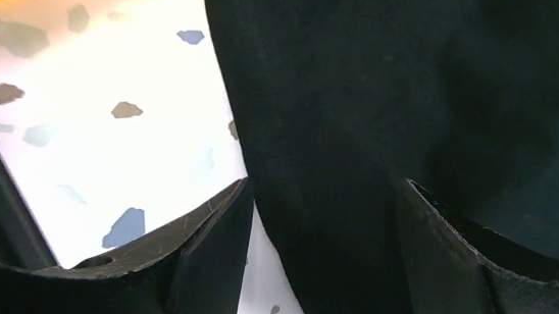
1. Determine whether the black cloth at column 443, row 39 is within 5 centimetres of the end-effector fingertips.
no
